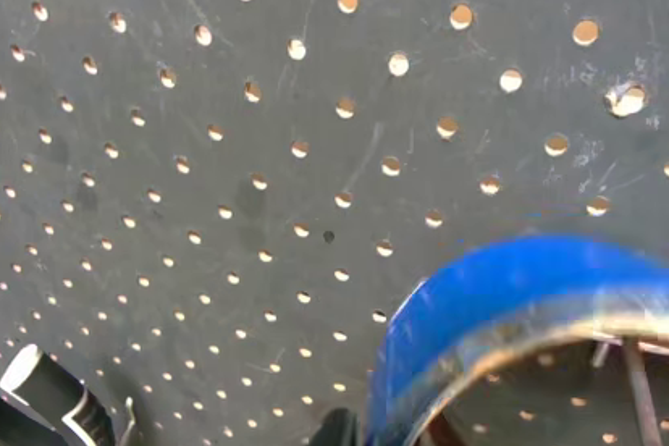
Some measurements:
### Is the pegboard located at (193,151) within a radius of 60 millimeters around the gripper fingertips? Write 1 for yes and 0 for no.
0

